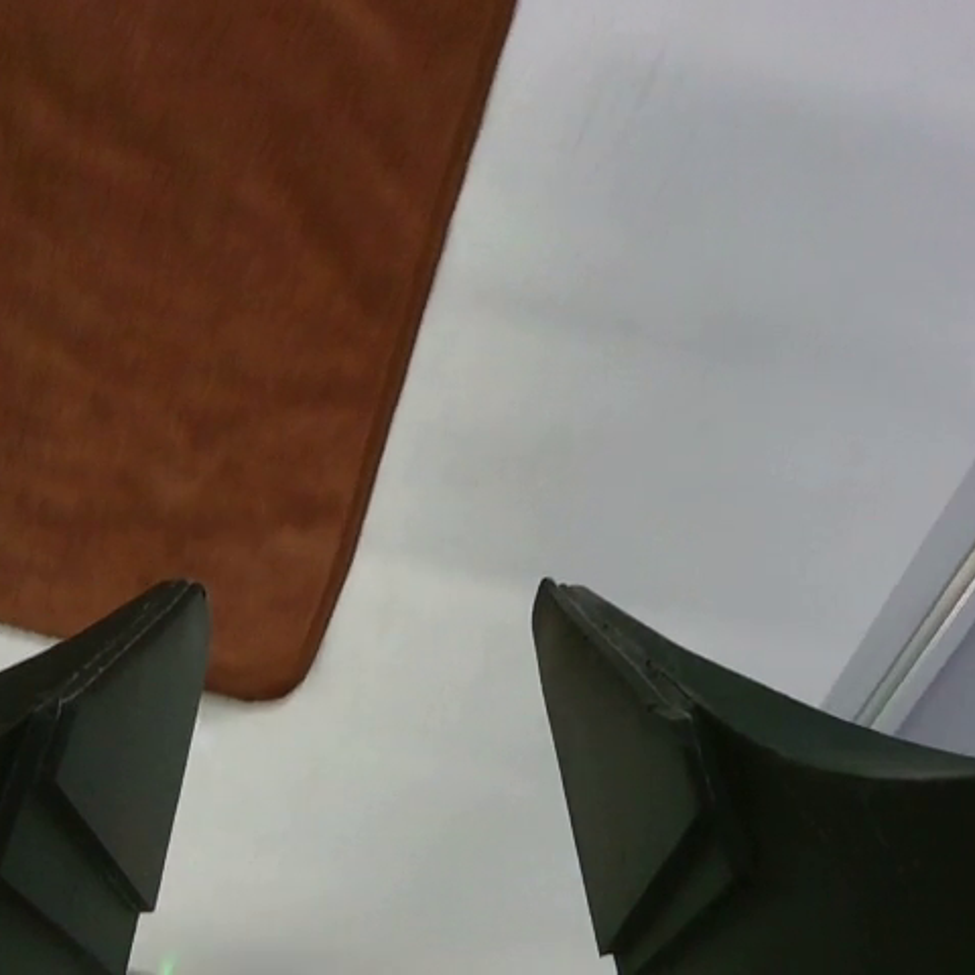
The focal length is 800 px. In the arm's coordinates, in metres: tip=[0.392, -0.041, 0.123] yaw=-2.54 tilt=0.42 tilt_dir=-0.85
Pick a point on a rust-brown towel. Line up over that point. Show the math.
Rust-brown towel: at (80, 265)
Spot straight below the gripper: (380, 379)
Offset right in the image ~ -0.093 m
Offset up in the image ~ 0.035 m
Image right, in the arm's axes = (cos(yaw), sin(yaw)) = (cos(-2.54), sin(-2.54)) = (-0.824, -0.566)
Image up, in the arm's axes = (-sin(yaw), cos(yaw)) = (0.566, -0.824)
Move = offset right * image right + offset up * image up = -0.093 * (-0.824, -0.566) + 0.035 * (0.566, -0.824) = (0.096, 0.024) m
New position = tip + move = (0.392, -0.041) + (0.096, 0.024) = (0.488, -0.017) m
Length of the move = sqrt(0.096**2 + 0.024**2) = 0.099 m
Lined up already (within 0.02 m)? 0.099 >= 0.02, so no
